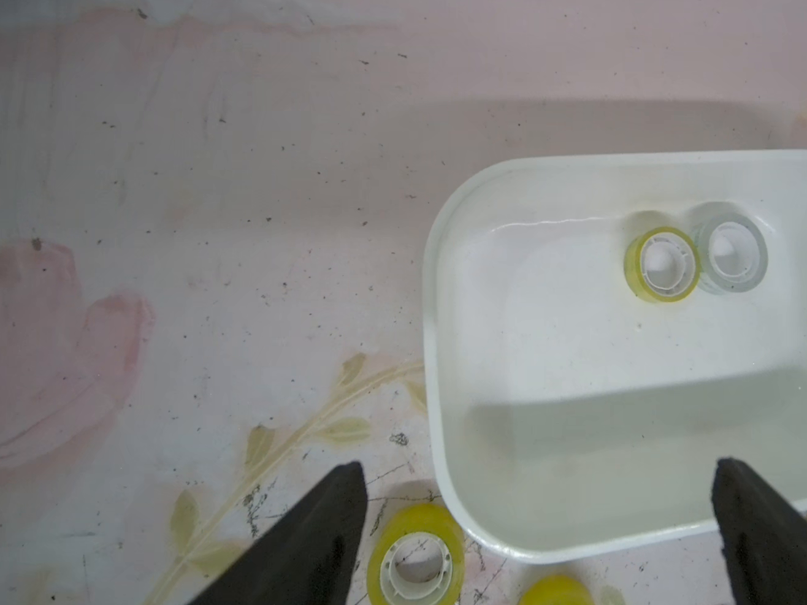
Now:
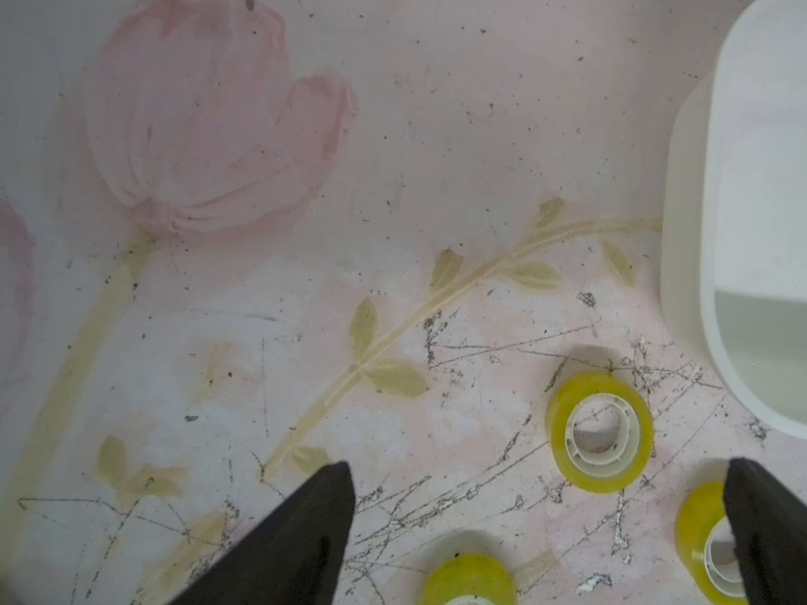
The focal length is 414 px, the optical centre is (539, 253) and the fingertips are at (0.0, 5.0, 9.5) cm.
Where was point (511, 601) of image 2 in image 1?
out of view
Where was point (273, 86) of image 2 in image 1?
[68, 314]
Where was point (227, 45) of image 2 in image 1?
[17, 287]
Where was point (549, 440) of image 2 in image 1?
[368, 589]
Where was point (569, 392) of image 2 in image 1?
[384, 535]
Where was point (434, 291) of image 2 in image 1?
[250, 468]
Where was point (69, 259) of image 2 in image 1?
out of view
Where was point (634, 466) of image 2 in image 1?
[451, 593]
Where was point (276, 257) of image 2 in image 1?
[89, 474]
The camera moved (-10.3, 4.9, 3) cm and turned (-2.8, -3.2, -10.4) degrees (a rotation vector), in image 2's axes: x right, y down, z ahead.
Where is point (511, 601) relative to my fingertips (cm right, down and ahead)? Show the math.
In image 1: out of view, so can't triangulate
Depth ≈ 18.5 cm
Right of the camera ≈ -1.2 cm
Down from the camera ≈ 14.6 cm
From the fingertips = (right, down, depth) - fingertips = (-1.2, 14.6, 18.5) - (0.0, 5.0, 9.5) = (-1.2, 9.6, 9.0) cm
Between the fingers? no
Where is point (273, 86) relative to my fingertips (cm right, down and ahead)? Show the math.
In image 1: (68, 314)
Lens distortion: small
Without the rotation = (68, 314) rotated by (2.8, 3.2, 10.4) degrees = (117, 212)
Disparity in x = 117 - 273 = -156 px
Pixels from centre = 117 - 539 = -422 px
Depth = (focal length × move right - pixels from centre × move ahead) / disparity = (414 × (-10.3) - (-422) × 3) / (-156) = (-4264.2 - (-1266)) / (-156) = -2998.2 / (-156) = 19.2 cm
Right of the camera ≈ -12.3 cm
Down from the camera ≈ -7.3 cm
From the fingertips = (right, down, depth) - fingertips = (-12.3, -7.3, 19.2) - (0.0, 5.0, 9.5) = (-12.3, -12.3, 9.7) cm
Between the fingers? no
